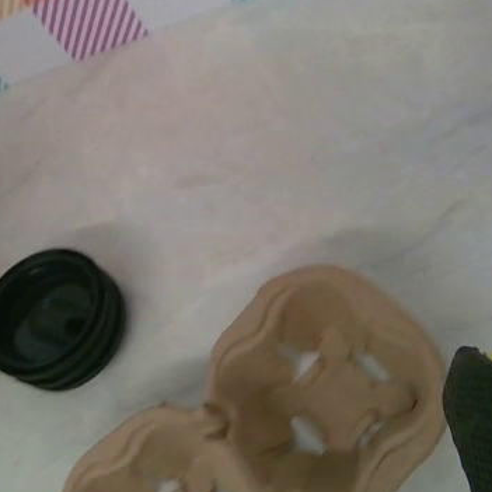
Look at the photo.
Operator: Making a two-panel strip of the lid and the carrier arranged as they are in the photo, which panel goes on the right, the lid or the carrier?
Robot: the carrier
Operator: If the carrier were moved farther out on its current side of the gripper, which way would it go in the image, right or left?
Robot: right
